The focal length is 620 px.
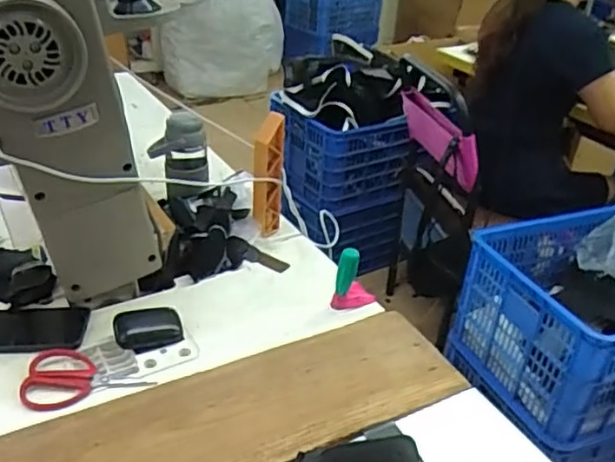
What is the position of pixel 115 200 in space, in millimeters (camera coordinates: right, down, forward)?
(-247, -40, 802)

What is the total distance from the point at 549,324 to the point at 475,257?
0.28 meters

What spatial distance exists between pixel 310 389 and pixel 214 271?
30.4cm

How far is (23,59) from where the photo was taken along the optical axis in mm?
640

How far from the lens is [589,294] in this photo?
6.056 ft

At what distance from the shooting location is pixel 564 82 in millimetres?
1728

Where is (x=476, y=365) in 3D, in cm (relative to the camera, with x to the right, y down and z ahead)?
(44.9, 35.7, 165.9)

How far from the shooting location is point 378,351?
2.759ft

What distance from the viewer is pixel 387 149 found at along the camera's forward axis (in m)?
2.38

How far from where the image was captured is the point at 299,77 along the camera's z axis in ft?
8.40

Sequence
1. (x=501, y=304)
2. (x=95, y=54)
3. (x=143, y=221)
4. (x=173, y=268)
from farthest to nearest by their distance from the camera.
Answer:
(x=501, y=304)
(x=173, y=268)
(x=143, y=221)
(x=95, y=54)

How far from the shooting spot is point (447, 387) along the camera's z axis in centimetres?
78.1

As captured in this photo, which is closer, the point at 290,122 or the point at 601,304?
the point at 601,304

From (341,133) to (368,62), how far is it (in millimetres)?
453

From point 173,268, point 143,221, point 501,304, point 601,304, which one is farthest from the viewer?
point 601,304

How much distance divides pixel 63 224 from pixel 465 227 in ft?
4.28

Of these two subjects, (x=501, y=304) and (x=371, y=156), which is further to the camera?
(x=371, y=156)

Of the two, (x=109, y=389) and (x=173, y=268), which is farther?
(x=173, y=268)

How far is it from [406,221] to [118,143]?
1369mm

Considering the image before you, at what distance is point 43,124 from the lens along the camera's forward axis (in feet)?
2.28

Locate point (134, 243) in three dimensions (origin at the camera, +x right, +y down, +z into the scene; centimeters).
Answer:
(-24.4, 1.8, 87.8)

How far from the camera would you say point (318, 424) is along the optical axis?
70.6 cm

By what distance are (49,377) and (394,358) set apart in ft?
1.43
